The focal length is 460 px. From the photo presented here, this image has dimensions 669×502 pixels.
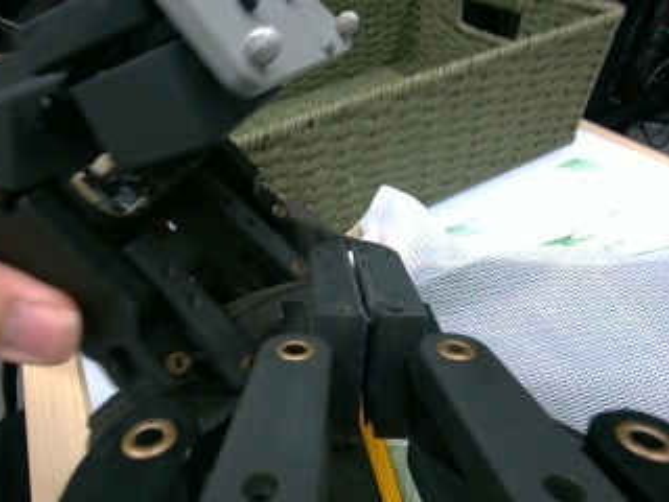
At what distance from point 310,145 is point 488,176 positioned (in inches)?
7.57

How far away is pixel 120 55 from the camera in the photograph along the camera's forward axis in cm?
7.1

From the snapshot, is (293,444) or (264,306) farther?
(264,306)

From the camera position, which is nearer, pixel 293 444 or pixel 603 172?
pixel 293 444

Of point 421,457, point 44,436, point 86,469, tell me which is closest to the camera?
point 86,469

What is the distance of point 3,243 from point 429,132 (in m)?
0.292

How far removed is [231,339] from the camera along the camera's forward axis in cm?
9.5

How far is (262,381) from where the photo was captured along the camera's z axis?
0.078m

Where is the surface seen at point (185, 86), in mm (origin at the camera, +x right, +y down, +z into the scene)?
(-22, -25, 67)

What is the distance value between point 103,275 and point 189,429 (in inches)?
1.28

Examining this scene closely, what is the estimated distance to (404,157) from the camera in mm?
329

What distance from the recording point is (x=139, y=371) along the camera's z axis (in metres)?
0.087

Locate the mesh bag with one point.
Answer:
(603, 314)

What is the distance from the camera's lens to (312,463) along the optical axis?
0.201 ft

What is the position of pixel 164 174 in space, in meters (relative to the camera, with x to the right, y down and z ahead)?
(-0.036, -0.016, 0.093)

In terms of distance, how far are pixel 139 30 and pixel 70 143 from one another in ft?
0.087

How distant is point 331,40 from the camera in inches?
3.35

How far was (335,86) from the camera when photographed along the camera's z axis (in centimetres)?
55.4

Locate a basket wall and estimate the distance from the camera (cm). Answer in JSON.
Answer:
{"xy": [454, 116], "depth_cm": 33.3}
